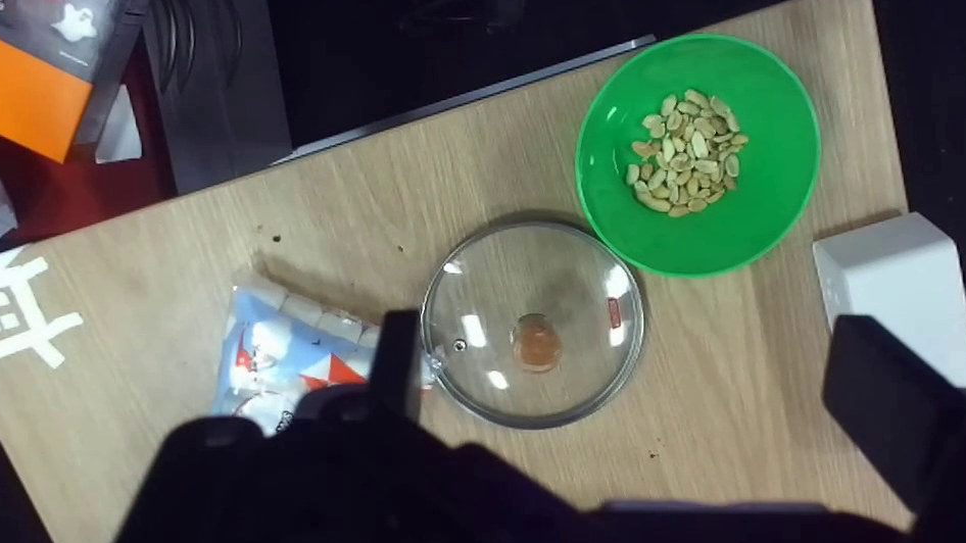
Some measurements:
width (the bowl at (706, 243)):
6.1 in
